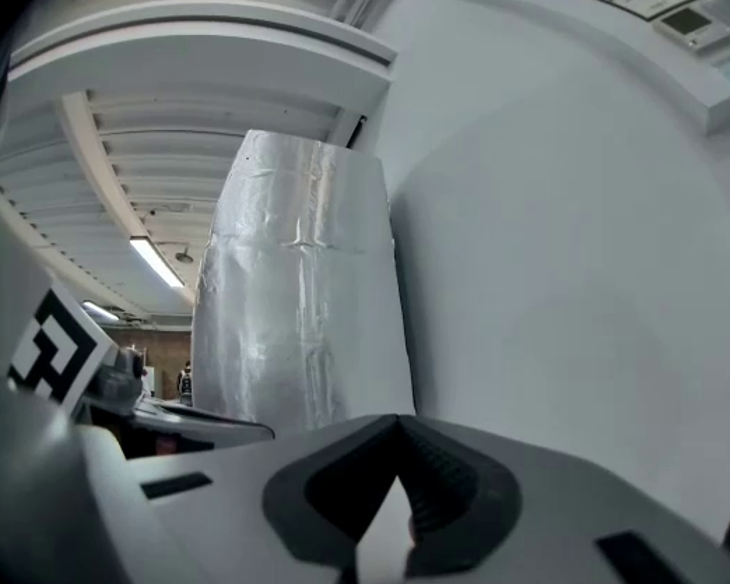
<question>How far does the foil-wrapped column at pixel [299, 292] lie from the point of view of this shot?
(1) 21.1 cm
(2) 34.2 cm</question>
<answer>2</answer>
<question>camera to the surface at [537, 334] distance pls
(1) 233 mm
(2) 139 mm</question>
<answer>1</answer>
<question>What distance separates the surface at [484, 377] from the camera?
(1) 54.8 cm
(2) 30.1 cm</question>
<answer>2</answer>
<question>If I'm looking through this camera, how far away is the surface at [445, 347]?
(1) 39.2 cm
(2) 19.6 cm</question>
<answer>1</answer>
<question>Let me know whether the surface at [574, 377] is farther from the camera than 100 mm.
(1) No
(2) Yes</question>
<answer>2</answer>
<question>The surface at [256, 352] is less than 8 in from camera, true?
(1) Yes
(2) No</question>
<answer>2</answer>
